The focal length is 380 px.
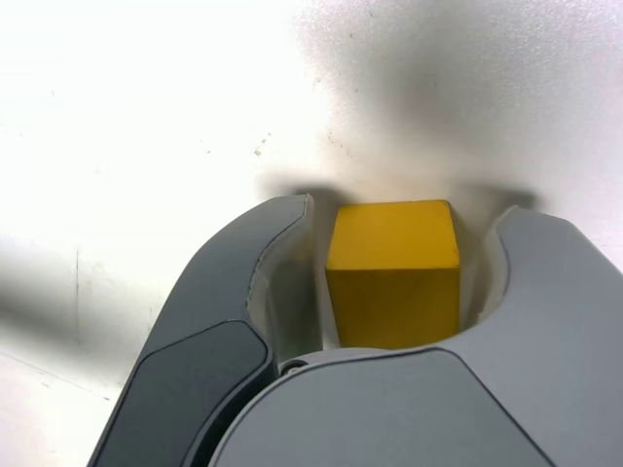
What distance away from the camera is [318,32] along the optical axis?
0.117 metres

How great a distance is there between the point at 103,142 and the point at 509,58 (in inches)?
5.97

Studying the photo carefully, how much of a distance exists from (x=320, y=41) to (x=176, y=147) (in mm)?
70

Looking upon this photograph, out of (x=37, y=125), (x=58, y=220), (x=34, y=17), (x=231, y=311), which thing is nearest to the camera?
(x=231, y=311)

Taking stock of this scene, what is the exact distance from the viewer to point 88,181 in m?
0.169

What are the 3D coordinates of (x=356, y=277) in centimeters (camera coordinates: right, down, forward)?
(1.5, 1.3, 11.5)

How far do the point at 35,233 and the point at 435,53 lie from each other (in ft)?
0.673

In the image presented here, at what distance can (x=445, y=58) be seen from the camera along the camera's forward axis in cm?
11.5

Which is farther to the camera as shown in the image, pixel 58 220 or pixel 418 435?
pixel 58 220

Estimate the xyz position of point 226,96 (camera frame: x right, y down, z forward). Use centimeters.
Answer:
(-2.9, -4.9, 13.5)

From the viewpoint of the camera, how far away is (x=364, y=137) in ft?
0.437

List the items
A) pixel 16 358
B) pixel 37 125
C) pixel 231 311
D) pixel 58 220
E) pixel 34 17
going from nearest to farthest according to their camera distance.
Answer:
1. pixel 231 311
2. pixel 34 17
3. pixel 37 125
4. pixel 58 220
5. pixel 16 358

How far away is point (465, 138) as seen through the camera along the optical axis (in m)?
0.127

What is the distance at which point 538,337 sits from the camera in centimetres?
6.1

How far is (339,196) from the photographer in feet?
0.486

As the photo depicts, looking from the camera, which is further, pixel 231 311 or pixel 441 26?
pixel 441 26

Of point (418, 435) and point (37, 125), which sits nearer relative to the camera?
point (418, 435)

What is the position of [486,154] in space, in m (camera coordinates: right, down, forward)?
(0.060, -0.027, 0.128)

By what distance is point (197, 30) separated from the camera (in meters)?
0.124

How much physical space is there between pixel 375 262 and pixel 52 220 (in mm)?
165

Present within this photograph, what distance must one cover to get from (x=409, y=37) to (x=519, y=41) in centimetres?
3.1

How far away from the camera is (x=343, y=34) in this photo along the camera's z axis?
0.116 metres

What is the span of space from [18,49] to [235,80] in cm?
8.4
